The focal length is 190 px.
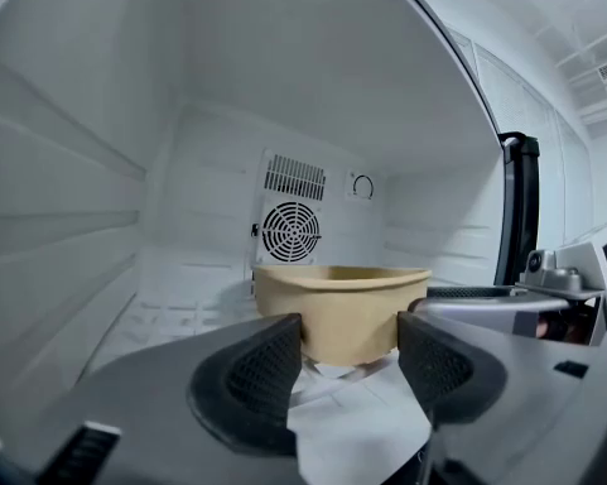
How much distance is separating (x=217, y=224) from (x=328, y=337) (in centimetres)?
19.0

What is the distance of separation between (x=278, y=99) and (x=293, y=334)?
0.209 metres

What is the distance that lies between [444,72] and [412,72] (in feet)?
0.085

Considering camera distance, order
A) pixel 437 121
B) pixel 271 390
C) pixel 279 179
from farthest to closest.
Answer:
1. pixel 279 179
2. pixel 437 121
3. pixel 271 390

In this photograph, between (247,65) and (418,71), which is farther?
(247,65)

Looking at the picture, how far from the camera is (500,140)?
0.137 metres

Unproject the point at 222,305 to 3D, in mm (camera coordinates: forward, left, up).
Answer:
(239, 104, -79)

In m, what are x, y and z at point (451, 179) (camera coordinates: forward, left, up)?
(0.213, -0.212, 0.090)

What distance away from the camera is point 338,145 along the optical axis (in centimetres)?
25.6

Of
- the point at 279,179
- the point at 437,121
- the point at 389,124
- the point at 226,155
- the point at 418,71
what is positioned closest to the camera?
the point at 418,71

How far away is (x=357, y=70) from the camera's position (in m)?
0.110

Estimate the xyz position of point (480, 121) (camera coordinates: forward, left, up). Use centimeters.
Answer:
(11.6, -17.4, 12.2)

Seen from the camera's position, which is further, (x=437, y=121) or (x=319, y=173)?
(x=319, y=173)

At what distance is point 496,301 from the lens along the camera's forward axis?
0.073 m

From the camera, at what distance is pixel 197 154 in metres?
0.201

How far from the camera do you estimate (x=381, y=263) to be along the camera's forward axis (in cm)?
32.8

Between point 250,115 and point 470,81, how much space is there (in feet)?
0.779

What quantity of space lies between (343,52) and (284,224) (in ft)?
0.644

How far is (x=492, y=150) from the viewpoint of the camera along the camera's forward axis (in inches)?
5.87

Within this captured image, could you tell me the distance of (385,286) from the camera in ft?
0.285

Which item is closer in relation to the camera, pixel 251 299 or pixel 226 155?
pixel 226 155

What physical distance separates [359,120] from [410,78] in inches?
3.19

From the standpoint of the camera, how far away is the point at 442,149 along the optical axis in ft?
0.610
